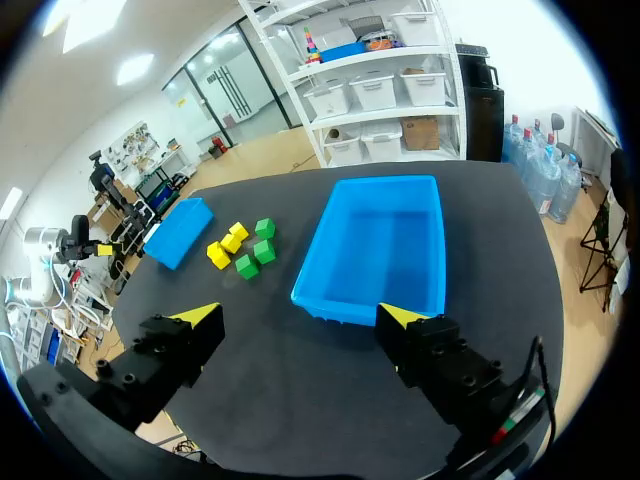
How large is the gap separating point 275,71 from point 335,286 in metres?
3.45

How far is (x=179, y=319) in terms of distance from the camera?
0.07 m

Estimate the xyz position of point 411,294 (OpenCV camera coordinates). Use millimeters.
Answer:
(139, 82, 252)

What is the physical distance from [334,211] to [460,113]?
126.4cm

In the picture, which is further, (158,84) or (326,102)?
(158,84)

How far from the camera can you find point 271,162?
2.58 meters

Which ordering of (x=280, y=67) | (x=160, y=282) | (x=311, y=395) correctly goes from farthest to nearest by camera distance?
1. (x=280, y=67)
2. (x=160, y=282)
3. (x=311, y=395)

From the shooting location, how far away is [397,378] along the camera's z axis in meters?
0.19

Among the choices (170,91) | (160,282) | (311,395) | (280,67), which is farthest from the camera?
(170,91)

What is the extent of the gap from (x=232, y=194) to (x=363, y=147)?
1180 mm

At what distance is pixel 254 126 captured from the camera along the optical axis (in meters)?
3.48

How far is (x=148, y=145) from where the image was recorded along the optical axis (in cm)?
333.2

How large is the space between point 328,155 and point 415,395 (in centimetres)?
173.4

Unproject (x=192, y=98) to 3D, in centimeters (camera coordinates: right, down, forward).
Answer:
(-235.6, -276.9, 319.1)

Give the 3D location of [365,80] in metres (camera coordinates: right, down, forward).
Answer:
(0.358, -0.952, 1.023)

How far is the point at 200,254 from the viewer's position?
1.682ft

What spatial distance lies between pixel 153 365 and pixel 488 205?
458 mm

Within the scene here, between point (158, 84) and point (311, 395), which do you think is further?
point (158, 84)

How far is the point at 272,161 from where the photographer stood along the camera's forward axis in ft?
8.51

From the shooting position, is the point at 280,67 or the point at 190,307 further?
the point at 280,67

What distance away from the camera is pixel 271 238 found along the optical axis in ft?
1.45

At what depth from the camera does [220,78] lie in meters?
2.76

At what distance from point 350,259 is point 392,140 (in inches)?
49.80
